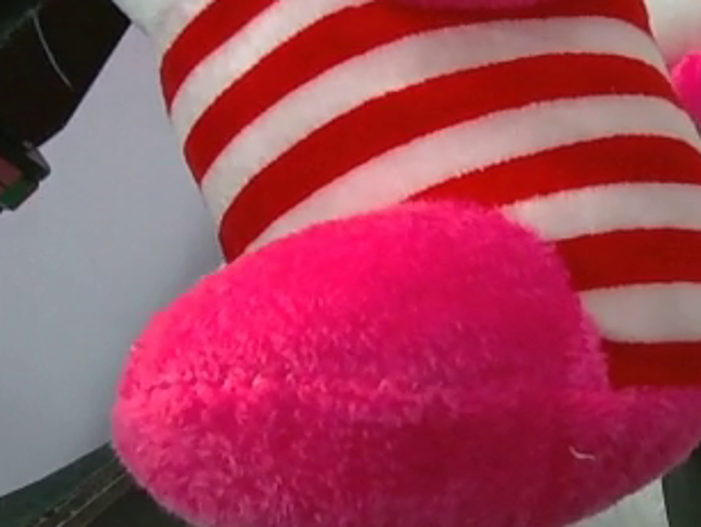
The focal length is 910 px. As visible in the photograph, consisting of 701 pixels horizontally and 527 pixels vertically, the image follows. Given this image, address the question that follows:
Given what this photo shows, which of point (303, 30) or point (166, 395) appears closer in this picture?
point (166, 395)

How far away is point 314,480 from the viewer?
0.244ft

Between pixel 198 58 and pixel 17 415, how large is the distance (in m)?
0.61

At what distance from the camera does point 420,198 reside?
94 mm

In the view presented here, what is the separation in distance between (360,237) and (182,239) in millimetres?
642

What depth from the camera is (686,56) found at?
1.164 feet

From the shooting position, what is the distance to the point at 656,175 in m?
0.09

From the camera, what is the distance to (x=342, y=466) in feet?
0.24

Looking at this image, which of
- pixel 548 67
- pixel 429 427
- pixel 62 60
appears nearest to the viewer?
pixel 429 427

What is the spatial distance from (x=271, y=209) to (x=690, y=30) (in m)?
0.30

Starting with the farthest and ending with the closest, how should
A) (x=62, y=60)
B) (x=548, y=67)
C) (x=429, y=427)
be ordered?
(x=62, y=60), (x=548, y=67), (x=429, y=427)

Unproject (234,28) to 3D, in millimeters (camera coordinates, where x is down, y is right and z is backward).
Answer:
(-29, -14, -113)

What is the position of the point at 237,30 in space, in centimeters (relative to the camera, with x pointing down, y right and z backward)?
(-2.8, -1.4, -11.3)

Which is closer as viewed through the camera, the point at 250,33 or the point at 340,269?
the point at 340,269

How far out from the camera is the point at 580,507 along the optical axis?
8.3cm

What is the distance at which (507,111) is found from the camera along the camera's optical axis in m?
0.09

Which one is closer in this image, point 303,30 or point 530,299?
point 530,299

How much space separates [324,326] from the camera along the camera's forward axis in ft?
0.25

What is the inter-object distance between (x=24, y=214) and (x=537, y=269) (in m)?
0.62

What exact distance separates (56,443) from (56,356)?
0.218 feet

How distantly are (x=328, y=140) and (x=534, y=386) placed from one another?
38 mm

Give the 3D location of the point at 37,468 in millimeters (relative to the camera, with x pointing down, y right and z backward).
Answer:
(152, -230, -682)

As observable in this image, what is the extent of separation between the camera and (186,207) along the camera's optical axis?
27.95 inches
